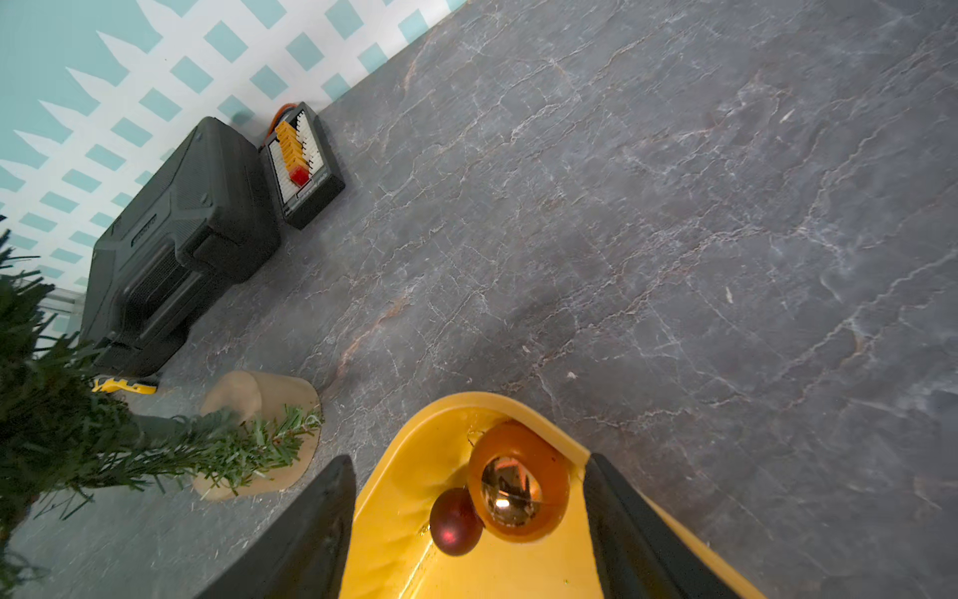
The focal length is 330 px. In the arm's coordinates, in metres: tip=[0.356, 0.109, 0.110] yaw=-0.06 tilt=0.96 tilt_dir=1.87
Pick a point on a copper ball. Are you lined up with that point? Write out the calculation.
Copper ball: at (518, 482)
Where the gripper would land, going straight down: (536, 470)
Offset right in the image ≈ -0.009 m
Offset up in the image ≈ -0.005 m
Image right, in the arm's axes = (cos(yaw), sin(yaw)) = (cos(-0.06), sin(-0.06)) = (0.998, -0.060)
Image up, in the arm's axes = (-sin(yaw), cos(yaw)) = (0.060, 0.998)
Move = offset right × image right + offset up × image up = -0.009 × (0.998, -0.060) + (-0.005) × (0.060, 0.998) = (-0.009, -0.004) m
Target = tip + move = (0.356, 0.109) + (-0.009, -0.004) = (0.347, 0.105) m
Length of the move = √((-0.009)² + (-0.004)²) = 0.010 m
Lined up (within 0.02 m)? 0.010 < 0.02, so yes
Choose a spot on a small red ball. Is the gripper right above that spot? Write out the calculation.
Small red ball: at (455, 520)
Where the gripper would land, going straight down: (536, 470)
Offset right in the image ≈ -0.048 m
Offset up in the image ≈ -0.024 m
Image right, in the arm's axes = (cos(yaw), sin(yaw)) = (cos(-0.06), sin(-0.06)) = (0.998, -0.060)
Image up, in the arm's axes = (-sin(yaw), cos(yaw)) = (0.060, 0.998)
Move = offset right × image right + offset up × image up = -0.048 × (0.998, -0.060) + (-0.024) × (0.060, 0.998) = (-0.049, -0.021) m
Target = tip + move = (0.356, 0.109) + (-0.049, -0.021) = (0.307, 0.088) m
Length of the move = √((-0.049)² + (-0.021)²) = 0.053 m
Lined up (within 0.02 m)? 0.053 ≥ 0.02, so no
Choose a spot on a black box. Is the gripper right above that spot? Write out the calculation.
Black box: at (176, 243)
Where the gripper would land, going straight down: (536, 470)
Offset right in the image ≈ -0.325 m
Offset up in the image ≈ 0.168 m
Image right, in the arm's axes = (cos(yaw), sin(yaw)) = (cos(-0.06), sin(-0.06)) = (0.998, -0.060)
Image up, in the arm's axes = (-sin(yaw), cos(yaw)) = (0.060, 0.998)
Move = offset right × image right + offset up × image up = -0.325 × (0.998, -0.060) + 0.168 × (0.060, 0.998) = (-0.314, 0.187) m
Target = tip + move = (0.356, 0.109) + (-0.314, 0.187) = (0.042, 0.296) m
Length of the move = √((-0.314)² + 0.187²) = 0.365 m
Lined up (within 0.02 m)? 0.365 ≥ 0.02, so no
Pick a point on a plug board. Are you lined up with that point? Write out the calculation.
Plug board: at (303, 163)
Where the gripper would land, going straight down: (536, 470)
Offset right in the image ≈ -0.236 m
Offset up in the image ≈ 0.261 m
Image right, in the arm's axes = (cos(yaw), sin(yaw)) = (cos(-0.06), sin(-0.06)) = (0.998, -0.060)
Image up, in the arm's axes = (-sin(yaw), cos(yaw)) = (0.060, 0.998)
Move = offset right × image right + offset up × image up = -0.236 × (0.998, -0.060) + 0.261 × (0.060, 0.998) = (-0.220, 0.275) m
Target = tip + move = (0.356, 0.109) + (-0.220, 0.275) = (0.136, 0.384) m
Length of the move = √((-0.220)² + 0.275²) = 0.352 m
Lined up (within 0.02 m)? 0.352 ≥ 0.02, so no
